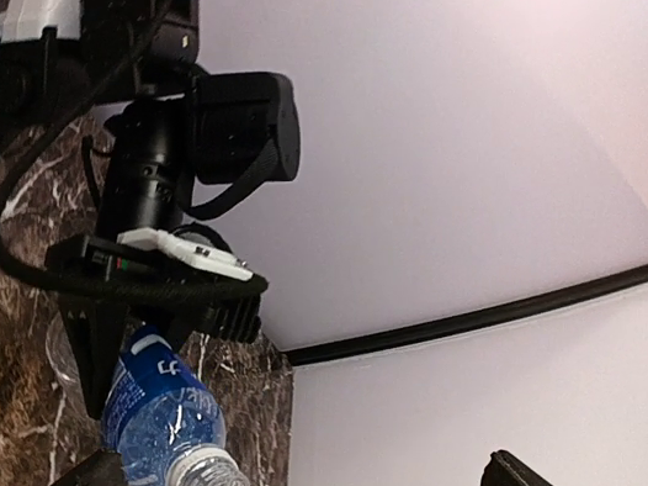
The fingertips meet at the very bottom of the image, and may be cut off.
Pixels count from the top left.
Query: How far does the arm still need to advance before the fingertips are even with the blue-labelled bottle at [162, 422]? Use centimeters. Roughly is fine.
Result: 6 centimeters.
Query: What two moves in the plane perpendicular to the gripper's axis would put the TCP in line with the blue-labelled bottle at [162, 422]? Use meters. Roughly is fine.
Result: Left by 0.06 meters; down by 0.05 meters.
